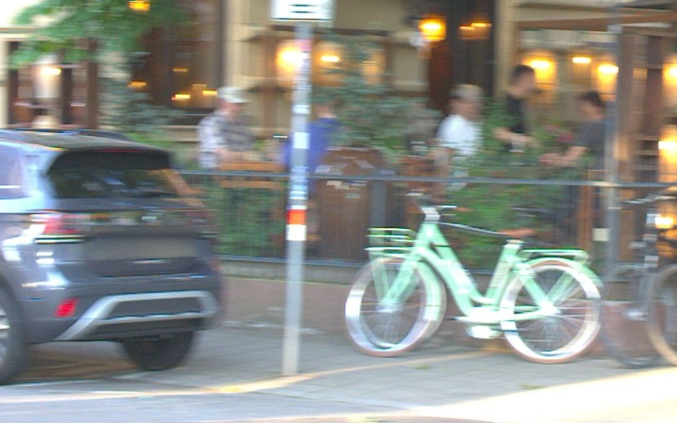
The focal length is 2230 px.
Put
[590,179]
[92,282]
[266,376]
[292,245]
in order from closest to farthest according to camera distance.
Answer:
[92,282]
[266,376]
[590,179]
[292,245]

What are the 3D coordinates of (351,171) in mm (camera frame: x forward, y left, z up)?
(16649, -95, 298)

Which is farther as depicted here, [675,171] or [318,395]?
[675,171]

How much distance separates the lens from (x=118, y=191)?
45.5 feet

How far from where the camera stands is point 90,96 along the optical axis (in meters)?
18.3

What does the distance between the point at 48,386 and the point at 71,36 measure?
4.29 m

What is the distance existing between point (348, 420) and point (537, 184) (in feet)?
11.9

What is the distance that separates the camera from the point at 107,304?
13.4 metres

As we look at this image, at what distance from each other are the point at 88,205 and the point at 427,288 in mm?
2984

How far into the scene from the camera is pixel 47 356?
13668 millimetres

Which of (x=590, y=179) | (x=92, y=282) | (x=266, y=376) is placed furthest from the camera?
(x=590, y=179)

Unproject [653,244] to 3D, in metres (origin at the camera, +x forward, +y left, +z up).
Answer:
(15.16, -2.14, -0.22)

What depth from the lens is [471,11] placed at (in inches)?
951

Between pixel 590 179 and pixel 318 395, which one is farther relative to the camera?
pixel 590 179

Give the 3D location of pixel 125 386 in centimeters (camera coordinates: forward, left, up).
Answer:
(1400, 133, -109)

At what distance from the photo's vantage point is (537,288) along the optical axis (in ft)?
50.1

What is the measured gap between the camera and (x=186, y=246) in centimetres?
1403

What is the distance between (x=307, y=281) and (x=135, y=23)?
9.07 feet

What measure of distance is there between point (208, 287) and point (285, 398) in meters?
0.92

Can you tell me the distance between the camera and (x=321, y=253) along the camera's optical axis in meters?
17.5

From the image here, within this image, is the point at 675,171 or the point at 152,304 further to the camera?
the point at 675,171

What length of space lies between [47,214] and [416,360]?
10.5 ft

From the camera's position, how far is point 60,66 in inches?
708
